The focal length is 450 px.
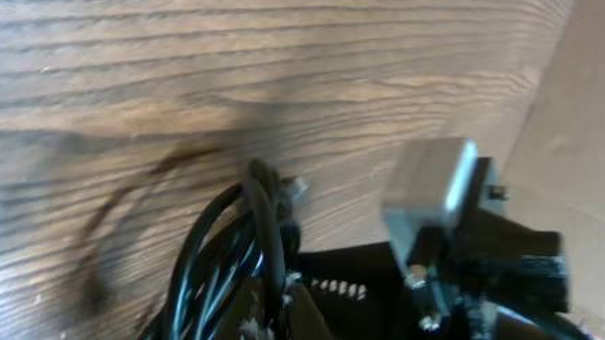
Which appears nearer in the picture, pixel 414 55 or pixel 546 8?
pixel 414 55

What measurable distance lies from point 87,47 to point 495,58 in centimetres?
46.1

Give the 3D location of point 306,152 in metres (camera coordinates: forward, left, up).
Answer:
(0.237, -0.002, 0.009)

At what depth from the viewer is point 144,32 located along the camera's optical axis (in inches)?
5.00

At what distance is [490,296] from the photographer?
0.139 m

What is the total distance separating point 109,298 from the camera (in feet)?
0.535

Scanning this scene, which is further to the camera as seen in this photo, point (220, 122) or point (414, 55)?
point (414, 55)

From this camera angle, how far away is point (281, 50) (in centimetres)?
18.2

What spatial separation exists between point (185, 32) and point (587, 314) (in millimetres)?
974

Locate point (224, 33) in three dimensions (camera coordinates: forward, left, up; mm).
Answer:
(153, 27, 48)

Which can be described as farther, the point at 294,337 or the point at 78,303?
the point at 78,303

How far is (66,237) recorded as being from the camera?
0.136 metres

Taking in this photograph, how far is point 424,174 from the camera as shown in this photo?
15.0cm

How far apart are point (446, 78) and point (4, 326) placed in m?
0.345

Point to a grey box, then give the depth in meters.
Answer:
(439, 192), 0.141 meters

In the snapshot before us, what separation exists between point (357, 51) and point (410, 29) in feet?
0.207

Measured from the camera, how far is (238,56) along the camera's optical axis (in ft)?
0.536

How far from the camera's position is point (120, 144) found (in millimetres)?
137
